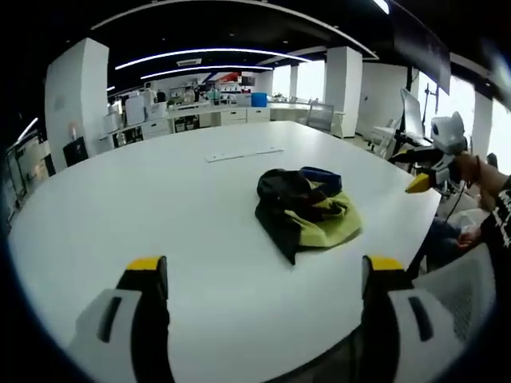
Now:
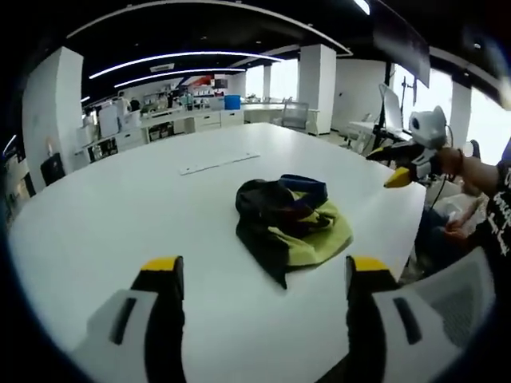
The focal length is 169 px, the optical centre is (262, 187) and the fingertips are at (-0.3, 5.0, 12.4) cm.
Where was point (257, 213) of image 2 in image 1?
[276, 197]
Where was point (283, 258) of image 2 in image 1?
[296, 238]
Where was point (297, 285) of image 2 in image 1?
[306, 264]
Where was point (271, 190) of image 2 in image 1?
[291, 179]
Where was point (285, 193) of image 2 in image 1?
[303, 182]
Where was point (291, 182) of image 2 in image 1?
[309, 172]
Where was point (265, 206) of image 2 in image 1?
[284, 191]
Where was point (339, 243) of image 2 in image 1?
[349, 232]
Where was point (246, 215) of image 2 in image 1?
[266, 199]
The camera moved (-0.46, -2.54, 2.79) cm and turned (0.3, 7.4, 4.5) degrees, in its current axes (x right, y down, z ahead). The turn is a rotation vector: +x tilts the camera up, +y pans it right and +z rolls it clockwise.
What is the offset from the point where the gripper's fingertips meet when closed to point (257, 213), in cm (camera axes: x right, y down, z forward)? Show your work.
In image 1: (276, 197)
Lens distortion: small
Without the rotation = (276, 197) rotated by (-0.3, -7.4, -4.5) degrees = (255, 198)
Shift in y = 198 - 213 = -15 px
Pixels from centre = 198 - 187 = 11 px
Depth = (focal length * move down - pixels from centre * move ahead) / shift = (169 * (-2.54) - 11 * 2.79) / (-15) = (-429.26 - 30.69) / (-15) = -459.95 / (-15) = 30.7 cm
Right of the camera = (x - centre x) * depth / focal length = (257 - 262) * 30.7 / 169 = -0.9 cm
Down from the camera = (y - centre y) * depth / focal length = (213 - 187) * 30.7 / 169 = 4.7 cm
Offset = (right, down, depth) - fingertips = (-0.9, 4.7, 30.7) - (-0.3, 5.0, 12.4) = (-0.6, -0.3, 18.3) cm
Between the fingers? no
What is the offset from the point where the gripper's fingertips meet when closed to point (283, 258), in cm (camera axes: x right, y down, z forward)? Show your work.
In image 1: (296, 238)
Lens distortion: too large to triangulate
Estimated depth ≈ 23.3 cm
Right of the camera ≈ 3.1 cm
Down from the camera ≈ 10.4 cm
Offset = (right, down, depth) - fingertips = (3.1, 10.4, 23.3) - (-0.3, 5.0, 12.4) = (3.4, 5.4, 10.9) cm
Between the fingers? no
